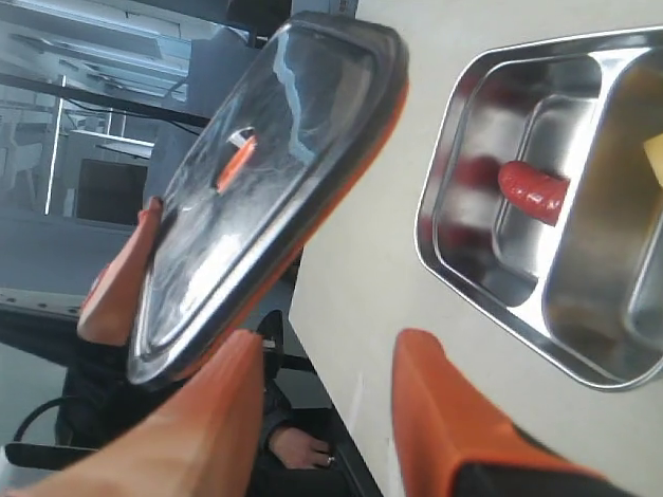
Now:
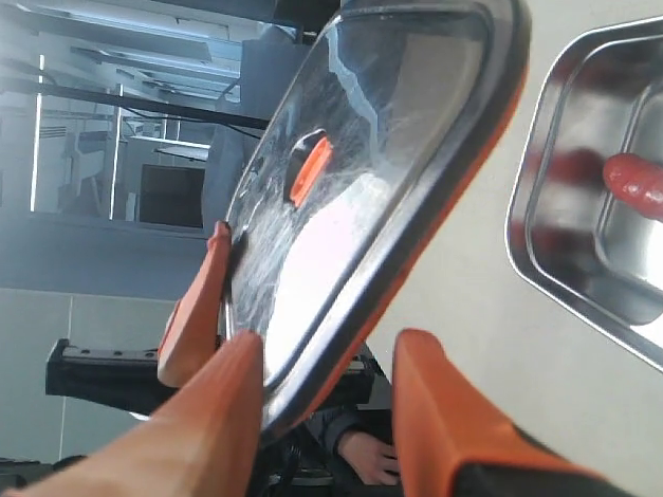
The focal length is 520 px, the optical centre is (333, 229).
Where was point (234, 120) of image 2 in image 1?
[179, 117]
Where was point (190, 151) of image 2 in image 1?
[134, 148]
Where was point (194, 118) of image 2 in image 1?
[139, 114]
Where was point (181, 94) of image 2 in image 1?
[127, 90]
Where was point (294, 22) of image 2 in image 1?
[247, 26]
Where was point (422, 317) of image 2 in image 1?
[350, 313]
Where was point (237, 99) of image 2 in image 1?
[184, 98]
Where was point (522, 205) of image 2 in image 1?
[430, 204]
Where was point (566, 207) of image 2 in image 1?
[469, 207]
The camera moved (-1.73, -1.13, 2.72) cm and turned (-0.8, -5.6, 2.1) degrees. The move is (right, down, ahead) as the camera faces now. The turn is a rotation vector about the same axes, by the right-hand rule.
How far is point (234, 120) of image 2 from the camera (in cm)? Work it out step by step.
In image 1: (179, 117)
Lens distortion: small
Corrected for the turn = (179, 117) rotated by (0.8, 5.6, -2.1) degrees = (229, 117)
Shift in x = 229 − 234 = -5 px, too small to triangulate
Depth by eye ≈ 145.3 cm
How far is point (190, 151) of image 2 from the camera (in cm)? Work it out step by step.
In image 1: (134, 148)
Lens distortion: small
Corrected for the turn = (134, 148) rotated by (0.8, 5.6, -2.1) degrees = (187, 149)
Shift in x = 187 − 190 = -3 px, too small to triangulate
Depth by eye ≈ 427.6 cm
